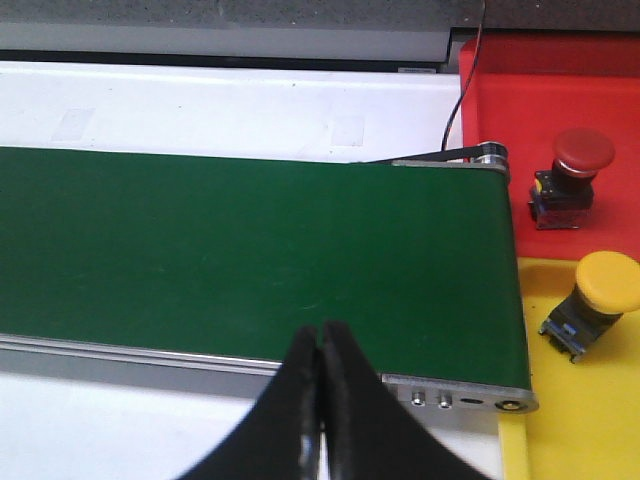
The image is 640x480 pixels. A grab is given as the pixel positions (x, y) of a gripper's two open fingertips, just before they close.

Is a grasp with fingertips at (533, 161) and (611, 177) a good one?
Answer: Yes

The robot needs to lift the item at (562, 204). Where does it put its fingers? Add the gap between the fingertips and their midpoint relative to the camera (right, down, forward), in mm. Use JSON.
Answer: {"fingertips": [[529, 177], [612, 174]], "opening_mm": 57, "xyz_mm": [182, -38, 355]}

